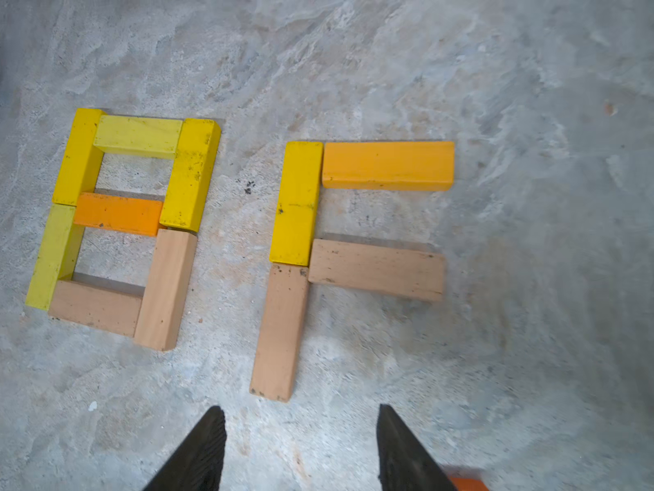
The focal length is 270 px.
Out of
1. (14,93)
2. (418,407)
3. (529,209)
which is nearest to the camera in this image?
(418,407)

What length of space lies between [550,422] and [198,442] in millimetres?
215

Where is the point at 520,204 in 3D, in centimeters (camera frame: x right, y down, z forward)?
(13.5, -2.6, 21.4)

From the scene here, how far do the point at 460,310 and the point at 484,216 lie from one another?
66mm

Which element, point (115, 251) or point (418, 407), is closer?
point (418, 407)

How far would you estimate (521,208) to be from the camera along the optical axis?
213mm

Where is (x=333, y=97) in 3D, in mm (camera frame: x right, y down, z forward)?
(3, -118, 246)

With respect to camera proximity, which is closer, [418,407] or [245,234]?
[418,407]

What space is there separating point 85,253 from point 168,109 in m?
0.152

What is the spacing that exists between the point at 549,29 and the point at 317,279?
0.251m

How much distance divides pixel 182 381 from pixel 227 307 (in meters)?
0.067

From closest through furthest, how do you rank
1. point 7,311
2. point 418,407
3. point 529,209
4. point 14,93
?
1. point 418,407
2. point 529,209
3. point 7,311
4. point 14,93

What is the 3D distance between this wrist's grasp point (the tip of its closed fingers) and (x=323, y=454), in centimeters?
12.8

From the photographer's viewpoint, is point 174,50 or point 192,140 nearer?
point 192,140

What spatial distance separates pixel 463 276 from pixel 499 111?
4.77 inches

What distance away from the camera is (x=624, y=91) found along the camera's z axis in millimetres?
224

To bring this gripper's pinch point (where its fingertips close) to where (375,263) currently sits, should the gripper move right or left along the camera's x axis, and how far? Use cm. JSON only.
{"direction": "right", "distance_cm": 4.3}

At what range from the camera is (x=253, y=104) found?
25.2 centimetres

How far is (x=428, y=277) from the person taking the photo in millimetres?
193

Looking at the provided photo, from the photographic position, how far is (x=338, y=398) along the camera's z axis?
0.196 metres

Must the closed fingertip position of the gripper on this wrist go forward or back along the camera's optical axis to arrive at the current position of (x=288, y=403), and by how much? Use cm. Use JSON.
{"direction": "forward", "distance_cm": 10.6}

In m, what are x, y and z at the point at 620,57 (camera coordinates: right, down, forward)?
(0.206, -0.123, 0.229)

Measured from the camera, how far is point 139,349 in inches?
8.44

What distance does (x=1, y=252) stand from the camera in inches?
9.74

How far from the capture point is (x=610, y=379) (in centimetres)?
18.8

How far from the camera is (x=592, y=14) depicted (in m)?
0.238

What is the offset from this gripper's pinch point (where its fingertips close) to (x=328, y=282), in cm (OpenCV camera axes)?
(1.0, -3.0, 10.7)
